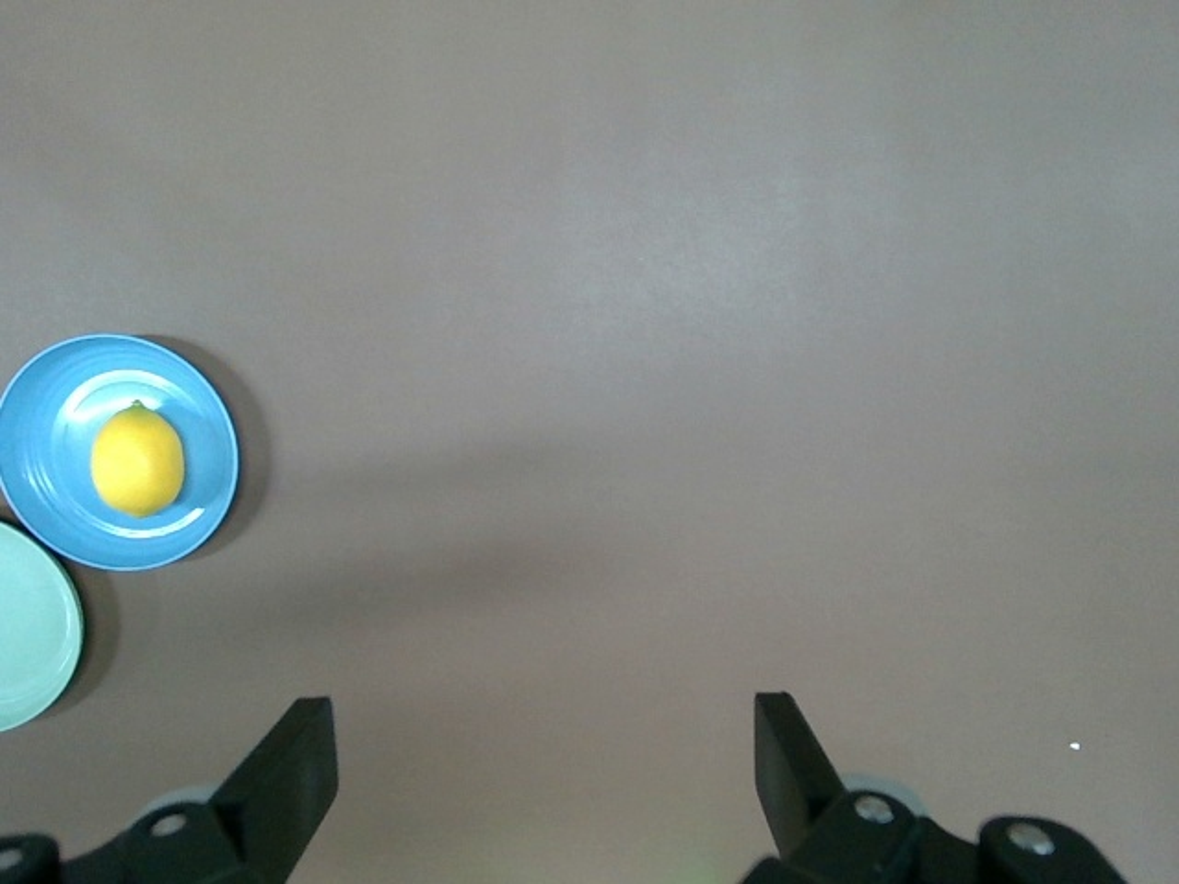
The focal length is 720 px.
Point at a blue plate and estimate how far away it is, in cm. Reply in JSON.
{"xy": [205, 472], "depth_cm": 59.9}
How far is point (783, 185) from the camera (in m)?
0.58
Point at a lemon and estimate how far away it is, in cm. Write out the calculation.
Location: (139, 461)
Endpoints: (114, 416), (160, 509)
Size in pixels = √((160 − 114)² + (509 − 416)²) = 104 px
True size ≈ 7.9 cm
Depth = focal length × true size ÷ size in pixels = 720 × 7.9 ÷ 104 = 54.7 cm
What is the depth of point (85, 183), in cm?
57.5
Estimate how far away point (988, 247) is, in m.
0.59
